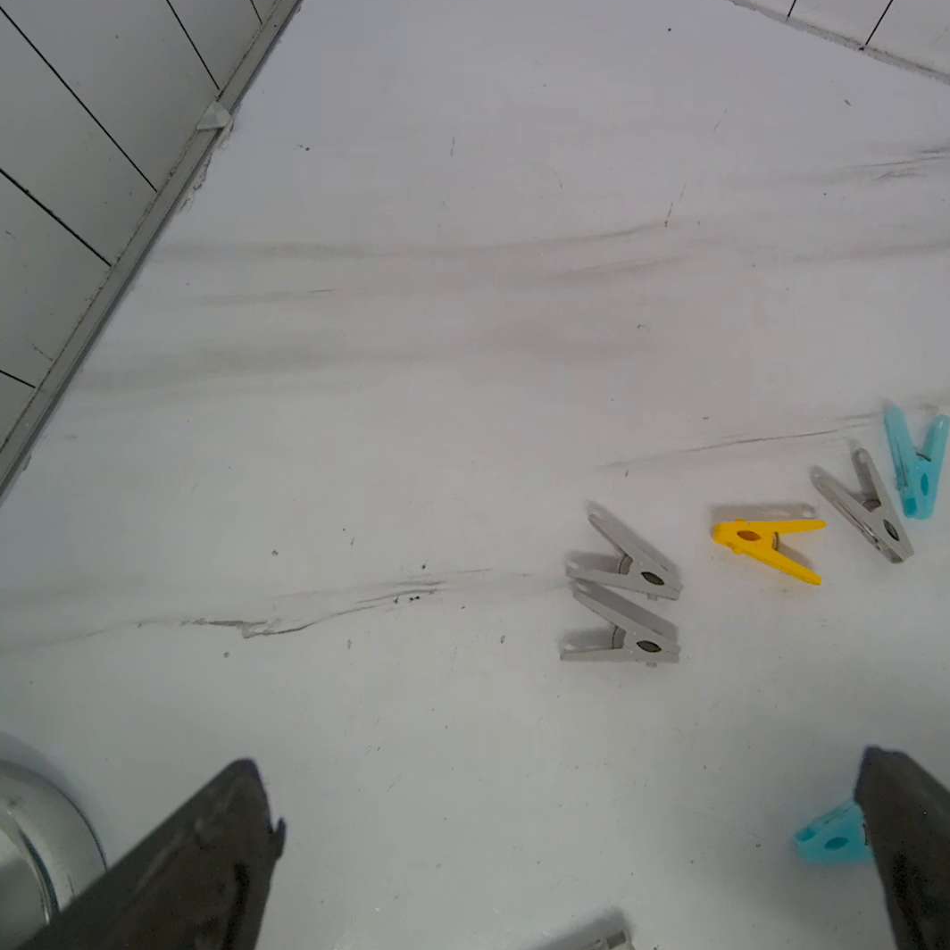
**Question:** Must the jaws be moved left so they line up with the teal clothespin located at (917, 464)? (Y/N)
**Answer:** N

**Question:** Say whether the yellow plastic clothespin located at (750, 538) is less than 100mm from the pincer tips. (Y/N)
**Answer:** N

**Question:** Does the TCP fall short of the teal clothespin located at (917, 464) after 100mm along its heading? (Y/N)
**Answer:** Y

